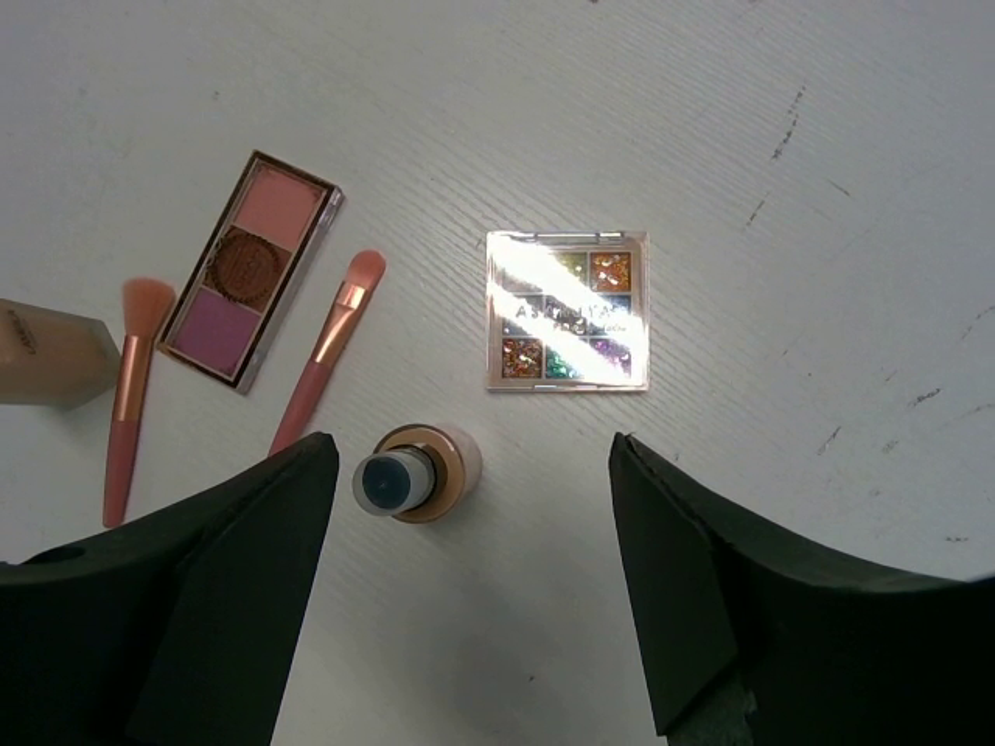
**Can you tell me if the multicolour palette at pixel <568, 330> is too wide for a gripper that opens to 100 millimetres?
A: Yes
B: No**
B

**Along the horizontal axis of the image, is the tan bottle at pixel <59, 358> left or right of the multicolour palette at pixel <568, 330>?
A: left
B: right**
A

